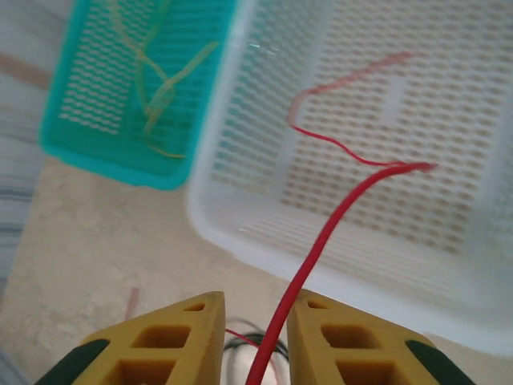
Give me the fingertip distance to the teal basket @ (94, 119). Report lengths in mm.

442 millimeters

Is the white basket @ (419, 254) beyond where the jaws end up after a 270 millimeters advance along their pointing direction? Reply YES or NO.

NO

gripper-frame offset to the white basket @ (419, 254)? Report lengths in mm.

right: 143 millimeters, down: 102 millimeters, forward: 155 millimeters

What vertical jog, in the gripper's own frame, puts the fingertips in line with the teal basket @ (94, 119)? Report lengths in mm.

down: 39 millimeters

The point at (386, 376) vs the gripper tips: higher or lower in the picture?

lower

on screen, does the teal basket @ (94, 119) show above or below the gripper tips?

above

